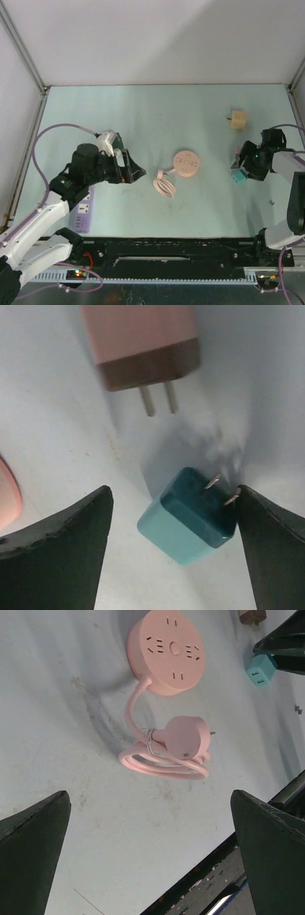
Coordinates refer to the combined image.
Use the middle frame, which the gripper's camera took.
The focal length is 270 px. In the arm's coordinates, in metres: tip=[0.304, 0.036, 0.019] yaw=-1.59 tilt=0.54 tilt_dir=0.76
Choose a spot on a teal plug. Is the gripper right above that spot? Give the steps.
Teal plug: pixel (186, 517)
Where the gripper would land: (173, 490)
Error right in the picture: about 0.013 m
Error up in the picture: about -0.003 m
Picture right, in the arm's axes = (cos(yaw), sin(yaw)) = (cos(-1.59), sin(-1.59)) = (-0.019, -1.000)
Picture up, in the arm's axes = (-sin(yaw), cos(yaw)) = (1.000, -0.019)
Move = error right * picture right + error up * picture up = 0.013 * (-0.019, -1.000) + (-0.003) * (1.000, -0.019) = (-0.003, -0.013) m
New position = tip + move = (0.304, 0.036) + (-0.003, -0.013) = (0.301, 0.023) m
Length of the move = sqrt((-0.003)^2 + (-0.013)^2) = 0.013 m
Lined up (within 0.02 m)? 0.013 < 0.02, so yes
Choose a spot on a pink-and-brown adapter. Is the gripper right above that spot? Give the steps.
Pink-and-brown adapter: pixel (147, 343)
Where the gripper would land: (173, 490)
Error right in the picture: about -0.002 m
Error up in the picture: about 0.077 m
Picture right, in the arm's axes = (cos(yaw), sin(yaw)) = (cos(-1.59), sin(-1.59)) = (-0.019, -1.000)
Picture up, in the arm's axes = (-sin(yaw), cos(yaw)) = (1.000, -0.019)
Move = error right * picture right + error up * picture up = -0.002 * (-0.019, -1.000) + 0.077 * (1.000, -0.019) = (0.077, 0.001) m
New position = tip + move = (0.304, 0.036) + (0.077, 0.001) = (0.381, 0.037) m
Length of the move = sqrt(0.077^2 + 0.001^2) = 0.077 m
Lined up (within 0.02 m)? 0.077 >= 0.02, so no
